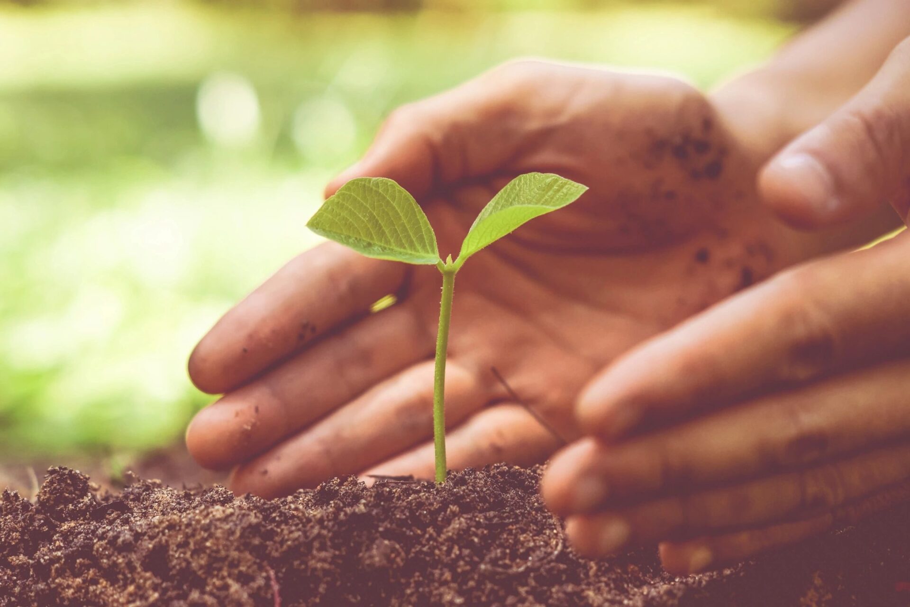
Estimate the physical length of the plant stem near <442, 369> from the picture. approximately 6.0 cm
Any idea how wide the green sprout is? approximately 7.0 cm
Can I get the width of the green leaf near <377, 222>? approximately 2.1 cm
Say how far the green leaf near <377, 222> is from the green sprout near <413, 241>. approximately 1.1 cm
